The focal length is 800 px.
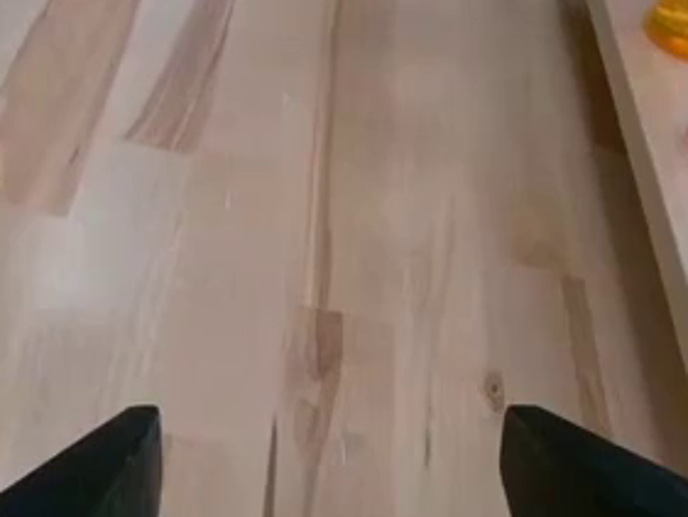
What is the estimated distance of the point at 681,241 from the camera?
0.326 m

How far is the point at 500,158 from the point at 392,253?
0.311 feet

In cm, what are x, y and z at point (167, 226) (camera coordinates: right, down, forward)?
(-7.0, -1.2, 31.1)

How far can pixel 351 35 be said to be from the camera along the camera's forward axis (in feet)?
1.402

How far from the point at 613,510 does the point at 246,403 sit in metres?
0.202

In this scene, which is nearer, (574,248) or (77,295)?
(77,295)

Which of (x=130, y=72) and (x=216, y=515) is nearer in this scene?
(x=216, y=515)

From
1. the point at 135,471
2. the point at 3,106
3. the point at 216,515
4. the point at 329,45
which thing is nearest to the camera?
the point at 135,471

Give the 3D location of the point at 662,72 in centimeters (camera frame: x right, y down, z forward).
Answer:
(15.0, -8.8, 39.9)

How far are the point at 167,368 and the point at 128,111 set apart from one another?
12.9 cm

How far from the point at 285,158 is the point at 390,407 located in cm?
12.6

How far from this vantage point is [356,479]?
26.7 centimetres

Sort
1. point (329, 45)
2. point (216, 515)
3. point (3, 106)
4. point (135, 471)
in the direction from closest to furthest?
point (135, 471) → point (216, 515) → point (3, 106) → point (329, 45)

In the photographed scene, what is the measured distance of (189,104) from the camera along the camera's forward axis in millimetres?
359

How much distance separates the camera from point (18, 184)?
0.987ft

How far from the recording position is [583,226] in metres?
0.385

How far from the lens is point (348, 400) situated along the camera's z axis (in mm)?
286

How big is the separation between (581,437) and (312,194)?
257 millimetres

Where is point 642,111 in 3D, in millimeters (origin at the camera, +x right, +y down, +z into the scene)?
(133, -65, 375)

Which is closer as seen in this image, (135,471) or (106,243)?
(135,471)

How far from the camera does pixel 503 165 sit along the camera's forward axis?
1.299 feet

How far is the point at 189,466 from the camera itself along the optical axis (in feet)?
0.825

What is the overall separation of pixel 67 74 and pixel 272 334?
154mm
